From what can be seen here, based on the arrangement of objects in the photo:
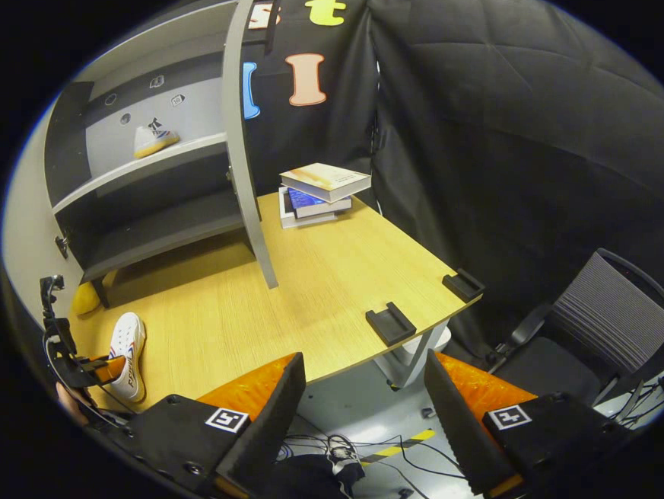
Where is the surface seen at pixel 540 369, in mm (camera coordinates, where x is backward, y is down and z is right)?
(-478, 451, 668)

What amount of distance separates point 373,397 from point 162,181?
1339 mm

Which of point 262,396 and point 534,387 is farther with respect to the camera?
point 534,387

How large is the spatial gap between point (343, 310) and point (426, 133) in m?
0.743

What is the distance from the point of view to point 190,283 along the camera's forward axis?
481mm

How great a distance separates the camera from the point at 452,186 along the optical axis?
74.0cm

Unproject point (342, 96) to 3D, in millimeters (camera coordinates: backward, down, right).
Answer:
(-848, -741, 20)

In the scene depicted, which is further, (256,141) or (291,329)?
(256,141)

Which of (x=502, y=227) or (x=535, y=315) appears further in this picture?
(x=502, y=227)

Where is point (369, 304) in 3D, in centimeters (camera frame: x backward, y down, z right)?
(-43.6, 11.5, 6.8)

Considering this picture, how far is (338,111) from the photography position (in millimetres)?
881

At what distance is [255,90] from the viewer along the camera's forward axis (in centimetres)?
66.3

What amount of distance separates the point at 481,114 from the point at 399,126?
37.8cm

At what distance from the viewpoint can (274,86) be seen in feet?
2.270

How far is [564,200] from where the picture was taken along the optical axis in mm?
412

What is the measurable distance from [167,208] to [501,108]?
3.306 ft

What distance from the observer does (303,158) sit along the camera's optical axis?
0.921 meters

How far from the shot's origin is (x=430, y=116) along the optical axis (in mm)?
684

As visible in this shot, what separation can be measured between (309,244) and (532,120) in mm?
723

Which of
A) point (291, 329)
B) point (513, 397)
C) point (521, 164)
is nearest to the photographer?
point (513, 397)

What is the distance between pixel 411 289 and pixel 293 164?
73.1 cm

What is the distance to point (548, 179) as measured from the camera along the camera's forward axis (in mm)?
434

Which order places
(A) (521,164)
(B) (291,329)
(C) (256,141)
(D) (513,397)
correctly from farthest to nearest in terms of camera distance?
(C) (256,141), (A) (521,164), (B) (291,329), (D) (513,397)
